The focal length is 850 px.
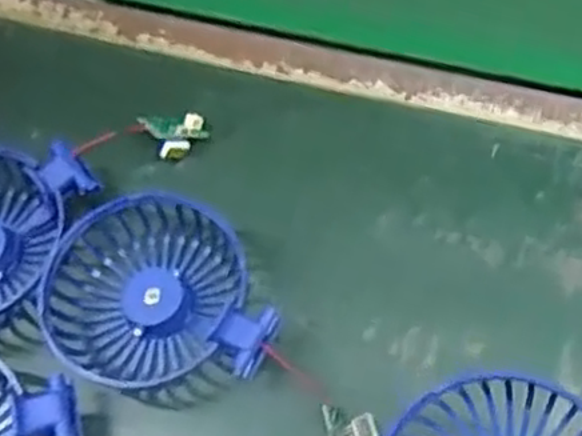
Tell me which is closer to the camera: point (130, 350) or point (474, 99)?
point (130, 350)

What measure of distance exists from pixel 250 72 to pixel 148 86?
54 mm

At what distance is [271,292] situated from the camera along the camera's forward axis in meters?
0.424

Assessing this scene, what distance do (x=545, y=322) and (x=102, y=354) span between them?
0.208 m

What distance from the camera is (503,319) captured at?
1.306ft

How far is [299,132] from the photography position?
0.457 meters

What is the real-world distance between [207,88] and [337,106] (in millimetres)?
70

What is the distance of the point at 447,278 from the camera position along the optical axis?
41.0cm

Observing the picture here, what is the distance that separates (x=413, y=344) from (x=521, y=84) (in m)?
0.164

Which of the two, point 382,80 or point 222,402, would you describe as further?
point 382,80

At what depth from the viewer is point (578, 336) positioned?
392 millimetres

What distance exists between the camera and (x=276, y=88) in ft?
1.536

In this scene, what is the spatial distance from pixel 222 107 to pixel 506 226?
164 mm

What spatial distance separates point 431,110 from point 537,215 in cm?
8.4

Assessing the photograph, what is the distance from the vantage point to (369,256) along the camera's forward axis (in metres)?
0.419

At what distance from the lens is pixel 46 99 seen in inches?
18.25

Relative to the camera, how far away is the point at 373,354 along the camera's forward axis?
1.316 feet

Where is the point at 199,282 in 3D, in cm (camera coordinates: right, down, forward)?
(-4.2, 3.0, 42.0)

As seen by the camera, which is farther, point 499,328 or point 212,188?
point 212,188

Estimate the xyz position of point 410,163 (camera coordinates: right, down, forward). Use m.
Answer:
(0.062, -0.028, 0.438)

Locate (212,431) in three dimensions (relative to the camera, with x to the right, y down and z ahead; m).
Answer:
(-0.034, 0.096, 0.401)
